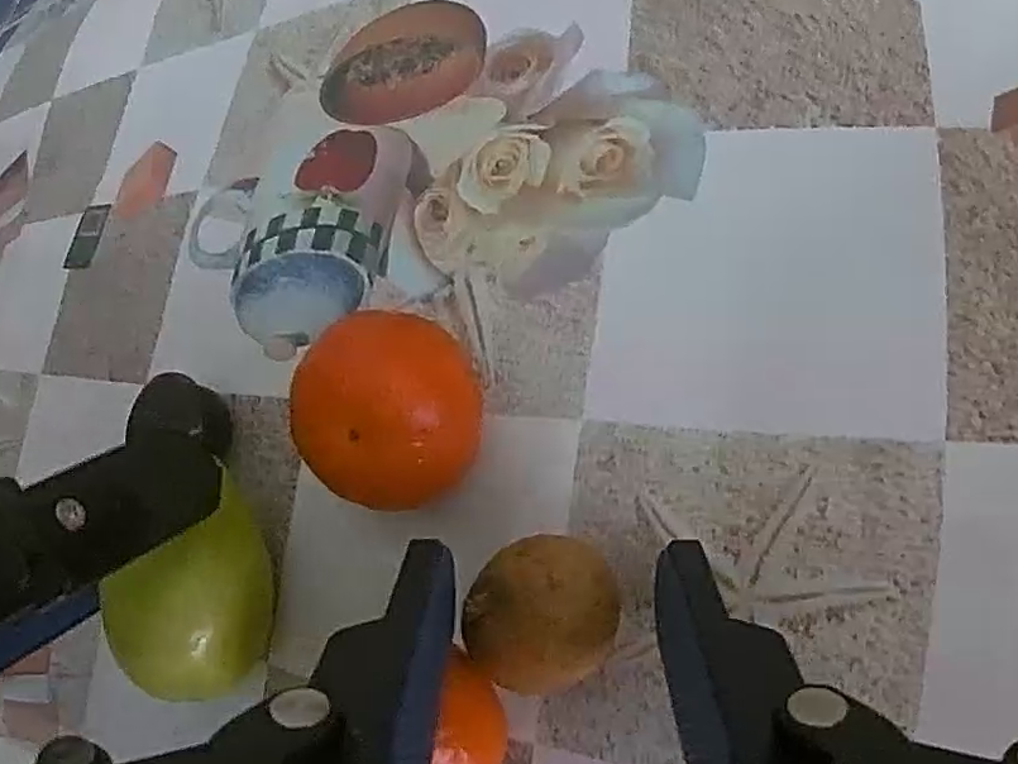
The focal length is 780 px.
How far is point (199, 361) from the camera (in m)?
0.197
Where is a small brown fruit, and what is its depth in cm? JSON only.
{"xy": [539, 622], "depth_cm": 11.7}
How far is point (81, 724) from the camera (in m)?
0.178
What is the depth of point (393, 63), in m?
0.199
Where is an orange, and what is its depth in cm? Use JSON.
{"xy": [385, 394], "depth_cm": 13.4}
